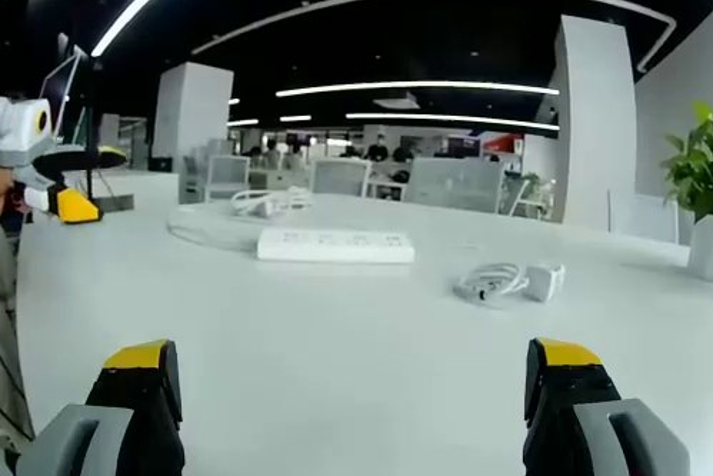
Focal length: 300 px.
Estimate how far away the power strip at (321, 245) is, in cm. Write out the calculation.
Real size: about 20.6 cm
Edge pixels: (256, 244), (413, 248)
Size in the image = sqrt((413 - 256)^2 + (248 - 244)^2) = 157 px
Depth = focal length * real size / size in the image = 300 * 20.6 / 157 = 39.4 cm
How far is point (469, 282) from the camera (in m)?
0.311
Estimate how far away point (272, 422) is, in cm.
11.6
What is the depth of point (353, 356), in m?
0.181
